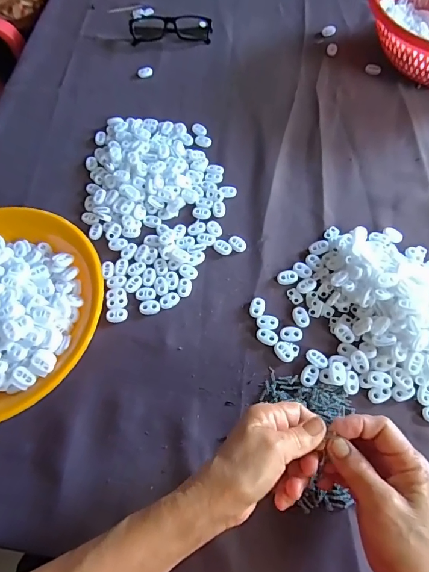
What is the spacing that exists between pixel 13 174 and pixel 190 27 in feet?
1.235

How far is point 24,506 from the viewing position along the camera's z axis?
1.160 feet

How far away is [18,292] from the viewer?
0.403m

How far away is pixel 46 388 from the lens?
35.8 cm

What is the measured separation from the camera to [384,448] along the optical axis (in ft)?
0.953

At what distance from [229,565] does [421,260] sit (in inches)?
14.04

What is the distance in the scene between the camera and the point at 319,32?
64.2 centimetres

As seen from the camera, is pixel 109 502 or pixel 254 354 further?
pixel 254 354

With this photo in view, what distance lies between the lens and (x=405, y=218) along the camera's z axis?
46.9 centimetres

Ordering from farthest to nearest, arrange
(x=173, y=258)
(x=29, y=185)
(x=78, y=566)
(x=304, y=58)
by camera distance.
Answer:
1. (x=304, y=58)
2. (x=29, y=185)
3. (x=173, y=258)
4. (x=78, y=566)

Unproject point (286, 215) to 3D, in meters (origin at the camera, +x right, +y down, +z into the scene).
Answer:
(0.088, -0.086, 0.474)

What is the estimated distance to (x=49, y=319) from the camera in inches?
15.20

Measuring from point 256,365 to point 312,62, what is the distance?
48.9 cm

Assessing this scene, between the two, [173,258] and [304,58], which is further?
[304,58]

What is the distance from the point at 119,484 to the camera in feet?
1.151

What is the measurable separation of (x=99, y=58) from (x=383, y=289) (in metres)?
0.574

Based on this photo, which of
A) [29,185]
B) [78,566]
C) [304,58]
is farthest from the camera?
[304,58]

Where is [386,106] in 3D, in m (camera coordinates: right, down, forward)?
(0.247, -0.258, 0.559)

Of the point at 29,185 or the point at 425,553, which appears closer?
the point at 425,553

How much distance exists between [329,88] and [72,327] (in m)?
0.495

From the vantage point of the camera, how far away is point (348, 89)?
57.8 cm

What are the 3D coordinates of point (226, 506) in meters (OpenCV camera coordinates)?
(0.008, 0.145, 0.257)

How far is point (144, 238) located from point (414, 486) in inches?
14.02
